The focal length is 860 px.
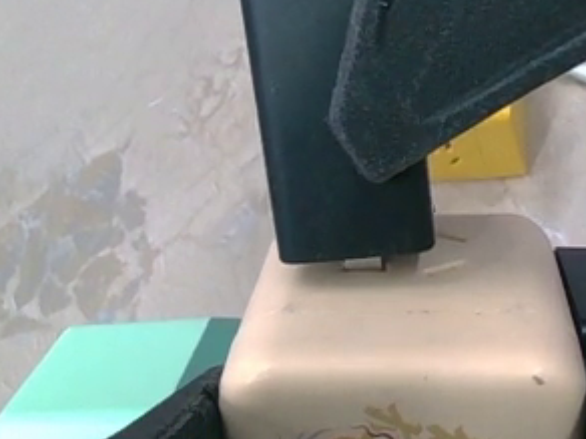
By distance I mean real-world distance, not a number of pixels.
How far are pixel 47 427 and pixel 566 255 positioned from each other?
0.329 feet

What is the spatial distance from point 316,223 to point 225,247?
0.851 ft

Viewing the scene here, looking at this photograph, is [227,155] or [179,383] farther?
[227,155]

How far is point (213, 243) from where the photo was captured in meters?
0.399

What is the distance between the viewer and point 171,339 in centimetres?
18.0

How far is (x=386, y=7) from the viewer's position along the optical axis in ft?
0.389

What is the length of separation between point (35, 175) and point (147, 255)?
79mm

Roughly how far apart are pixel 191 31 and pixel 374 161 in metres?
0.339

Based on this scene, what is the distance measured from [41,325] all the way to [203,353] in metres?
0.259

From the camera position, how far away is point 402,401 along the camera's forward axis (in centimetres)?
12.6

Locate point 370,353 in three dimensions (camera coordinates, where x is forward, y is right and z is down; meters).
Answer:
(0.128, 0.012, 0.020)

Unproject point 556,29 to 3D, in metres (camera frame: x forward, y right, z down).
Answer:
(0.112, 0.035, -0.026)

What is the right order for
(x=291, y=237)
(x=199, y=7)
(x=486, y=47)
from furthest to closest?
(x=199, y=7) > (x=291, y=237) > (x=486, y=47)

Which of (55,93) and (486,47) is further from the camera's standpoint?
(55,93)

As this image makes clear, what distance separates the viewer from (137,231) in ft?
1.364

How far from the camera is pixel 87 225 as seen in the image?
0.426 meters

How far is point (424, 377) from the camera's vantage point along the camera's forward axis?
0.409ft

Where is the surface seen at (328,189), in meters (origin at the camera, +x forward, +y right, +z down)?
(0.137, 0.006, -0.005)

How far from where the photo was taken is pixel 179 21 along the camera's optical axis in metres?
0.454

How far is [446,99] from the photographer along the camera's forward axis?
0.120 m

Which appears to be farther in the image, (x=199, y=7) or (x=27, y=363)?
(x=199, y=7)

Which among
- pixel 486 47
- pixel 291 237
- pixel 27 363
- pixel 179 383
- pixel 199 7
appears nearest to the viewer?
pixel 486 47

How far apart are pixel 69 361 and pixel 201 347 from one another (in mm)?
25
